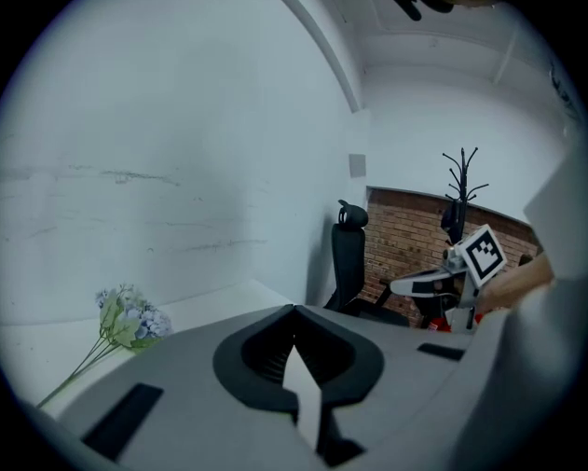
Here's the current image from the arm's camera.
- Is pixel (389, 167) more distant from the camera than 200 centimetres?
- nope
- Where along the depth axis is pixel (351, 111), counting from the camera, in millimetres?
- 1073 millimetres
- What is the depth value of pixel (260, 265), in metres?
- 0.531 metres
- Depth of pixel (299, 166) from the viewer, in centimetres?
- 60.2 centimetres
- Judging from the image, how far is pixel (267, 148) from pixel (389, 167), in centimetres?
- 124.5 centimetres
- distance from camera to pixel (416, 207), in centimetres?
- 113.9 centimetres
